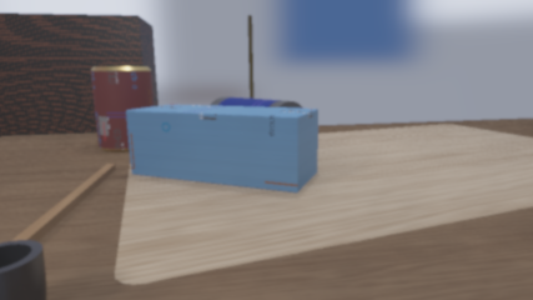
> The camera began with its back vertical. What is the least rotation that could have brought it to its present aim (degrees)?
12
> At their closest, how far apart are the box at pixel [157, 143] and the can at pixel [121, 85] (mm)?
75
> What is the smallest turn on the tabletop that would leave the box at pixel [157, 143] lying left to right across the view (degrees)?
22
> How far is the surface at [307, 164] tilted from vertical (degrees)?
0
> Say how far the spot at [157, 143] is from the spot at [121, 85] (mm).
150
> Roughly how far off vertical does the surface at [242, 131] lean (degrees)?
0
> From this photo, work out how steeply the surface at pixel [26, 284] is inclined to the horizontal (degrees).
89
